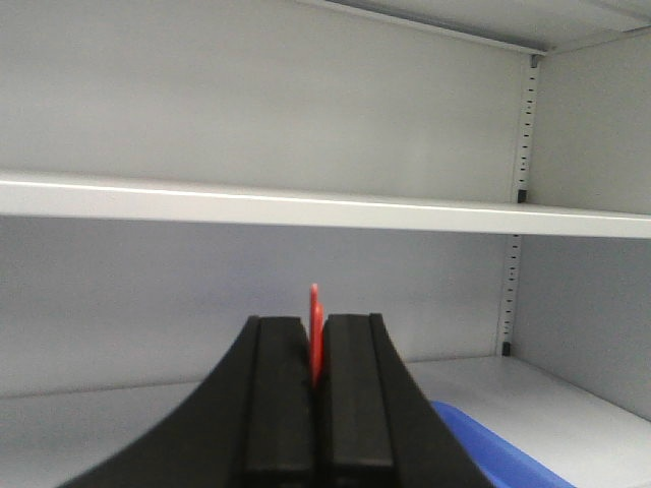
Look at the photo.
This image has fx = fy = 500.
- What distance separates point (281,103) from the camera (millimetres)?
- Roughly 695 millimetres.
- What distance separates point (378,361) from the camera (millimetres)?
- Roughly 94 millimetres.
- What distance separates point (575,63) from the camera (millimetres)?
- Roughly 786 millimetres.
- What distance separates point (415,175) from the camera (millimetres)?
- Roughly 795 millimetres.
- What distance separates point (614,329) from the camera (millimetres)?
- Roughly 728 millimetres.
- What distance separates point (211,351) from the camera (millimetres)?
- Roughly 693 millimetres.
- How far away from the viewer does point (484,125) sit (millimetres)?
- Roughly 834 millimetres.
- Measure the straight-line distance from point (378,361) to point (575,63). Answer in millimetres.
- Roughly 845 millimetres.
